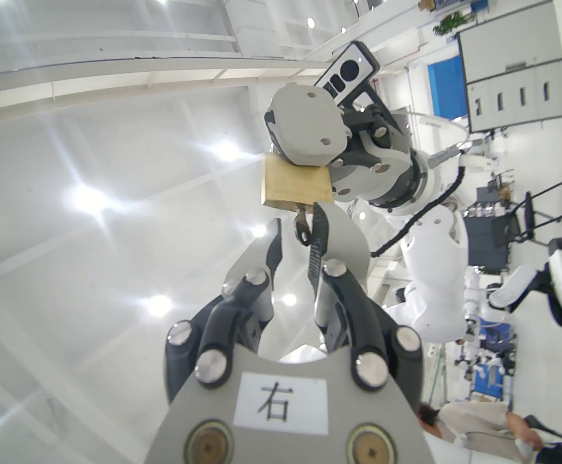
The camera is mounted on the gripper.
Operator: What distance is pixel column 150, row 258 from the camera at? A rough figure will do.
Robot: 2.6 meters
Operator: So how far away from us is pixel column 109, row 65 in this picture? A rough figure will do.
Robot: 1.5 meters
Operator: is pixel column 129, row 355 nearer to camera compared to the inserted key @ column 302, row 228
Robot: no
Operator: Tell me the distance between pixel column 129, row 355 and the inserted key @ column 302, row 228. A rough figure will do.
Robot: 3.2 meters
